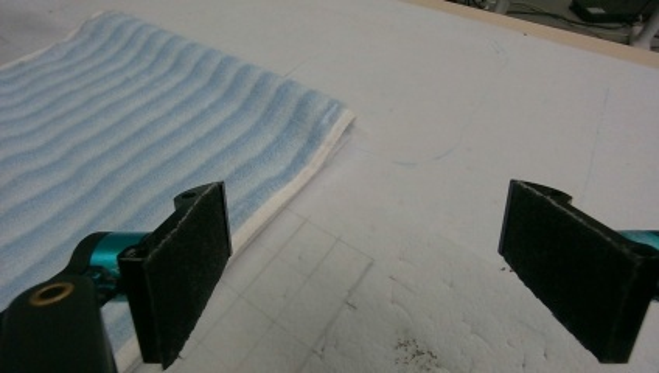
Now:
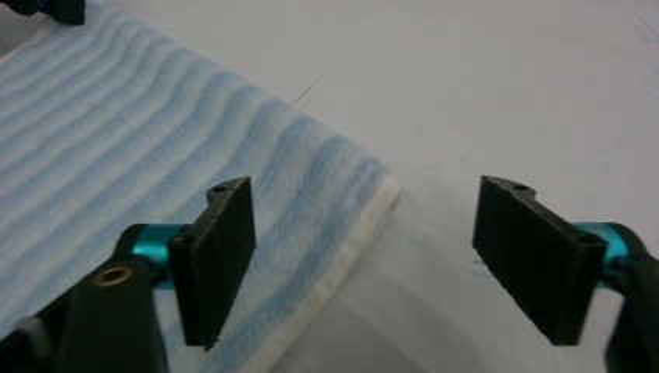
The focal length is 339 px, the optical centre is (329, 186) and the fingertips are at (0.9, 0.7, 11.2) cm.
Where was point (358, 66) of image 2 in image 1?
[328, 55]
